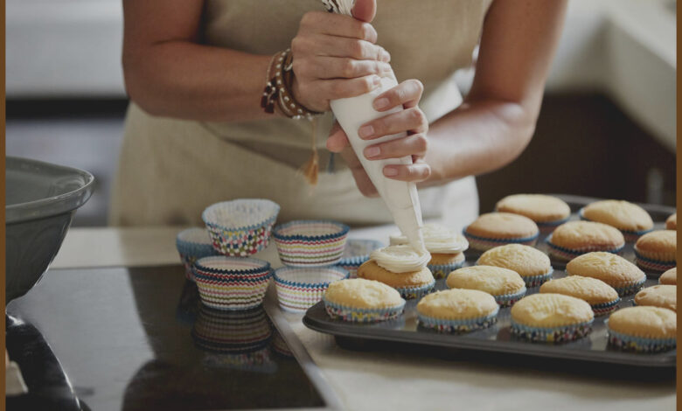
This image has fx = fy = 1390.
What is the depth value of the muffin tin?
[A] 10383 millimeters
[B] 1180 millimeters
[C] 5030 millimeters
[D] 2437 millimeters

B

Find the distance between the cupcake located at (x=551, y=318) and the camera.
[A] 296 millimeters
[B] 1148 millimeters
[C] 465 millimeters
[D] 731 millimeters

B

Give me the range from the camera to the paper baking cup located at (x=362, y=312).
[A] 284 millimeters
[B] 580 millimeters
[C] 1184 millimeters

C

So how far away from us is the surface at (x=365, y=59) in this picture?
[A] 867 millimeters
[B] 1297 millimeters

B

